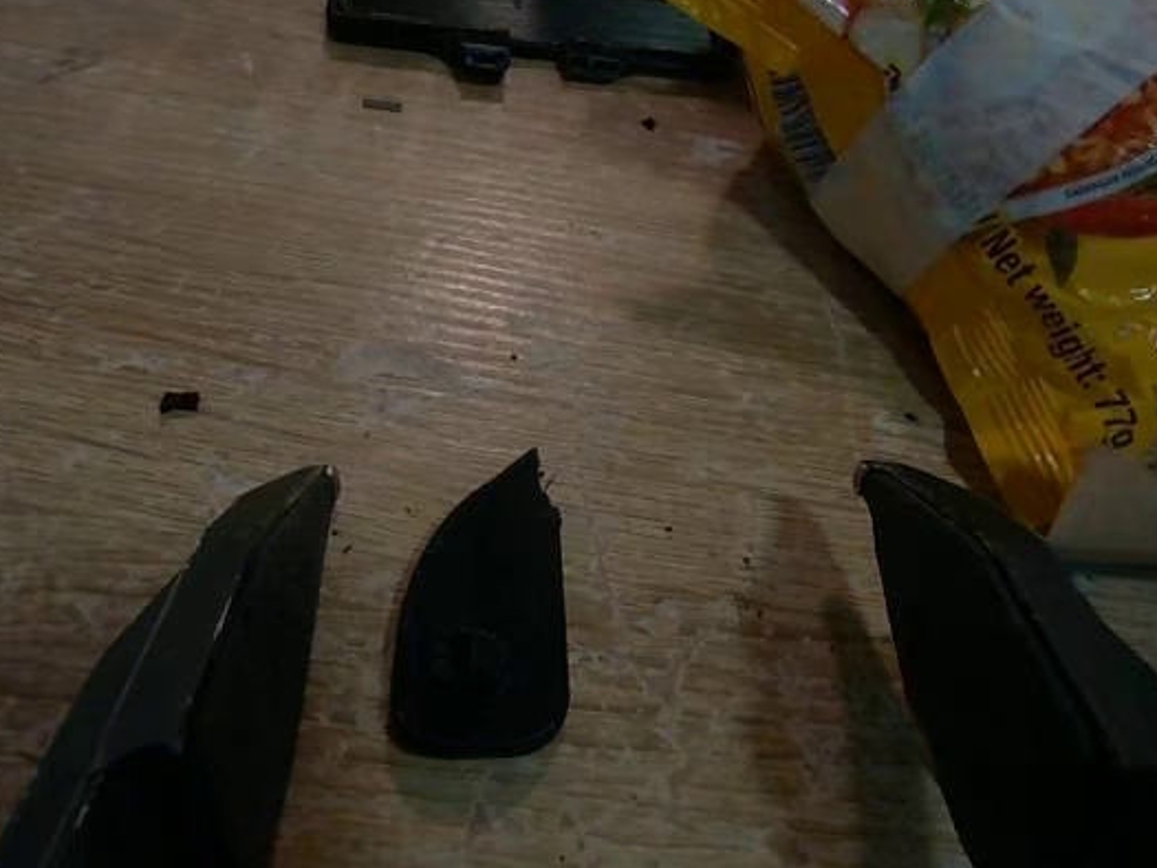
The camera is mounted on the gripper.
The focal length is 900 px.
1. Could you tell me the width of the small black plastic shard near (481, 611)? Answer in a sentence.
To grasp the small black plastic shard near (481, 611), the gripper must open about 0.019 m.
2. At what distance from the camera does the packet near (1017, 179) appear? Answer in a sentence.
The picture puts the packet near (1017, 179) at a depth of 0.127 m.
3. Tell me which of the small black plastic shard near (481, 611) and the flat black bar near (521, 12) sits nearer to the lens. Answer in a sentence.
The nearer to the camera, of the small black plastic shard near (481, 611) and the flat black bar near (521, 12), is the small black plastic shard.
